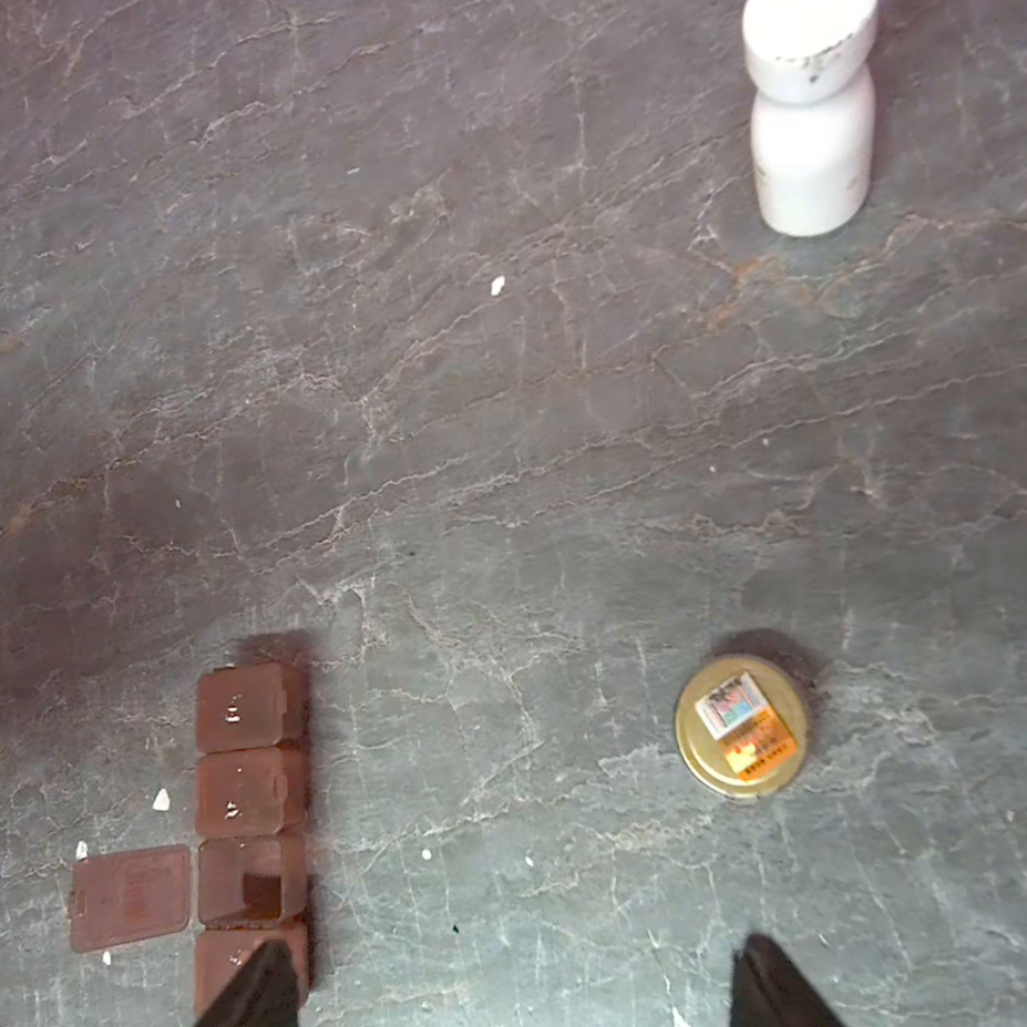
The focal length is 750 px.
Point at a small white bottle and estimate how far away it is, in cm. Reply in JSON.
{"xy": [808, 22], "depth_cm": 18.5}
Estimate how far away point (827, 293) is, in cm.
24.4
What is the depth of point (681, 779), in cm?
23.6
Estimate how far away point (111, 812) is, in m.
0.32
